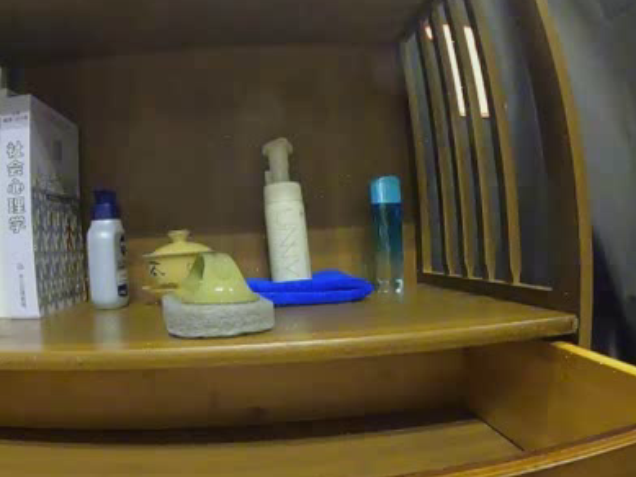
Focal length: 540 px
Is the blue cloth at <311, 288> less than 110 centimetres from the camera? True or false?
True.
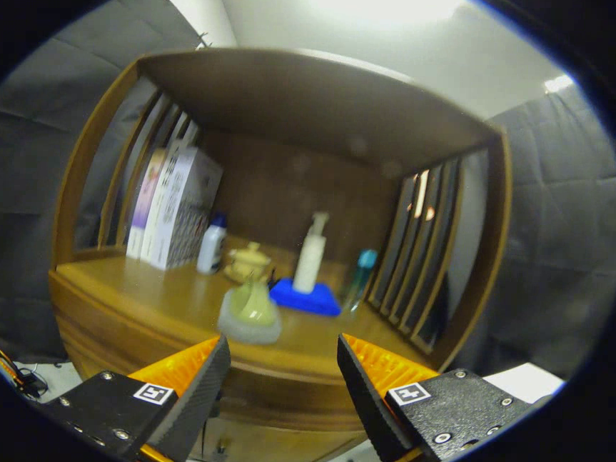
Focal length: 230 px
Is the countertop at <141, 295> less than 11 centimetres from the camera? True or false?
False.
